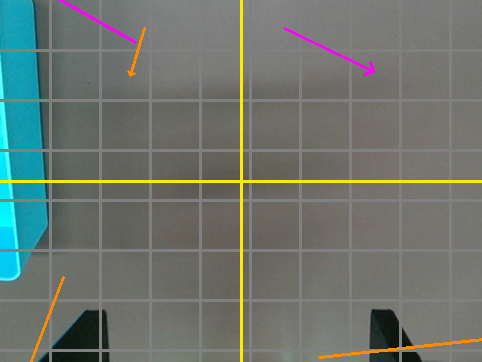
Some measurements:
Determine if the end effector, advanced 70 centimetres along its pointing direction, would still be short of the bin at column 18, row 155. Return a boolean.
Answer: False
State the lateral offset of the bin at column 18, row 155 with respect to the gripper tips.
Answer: Left by 26.1 centimetres
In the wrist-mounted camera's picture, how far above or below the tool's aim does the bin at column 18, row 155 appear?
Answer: Up by 2.7 centimetres
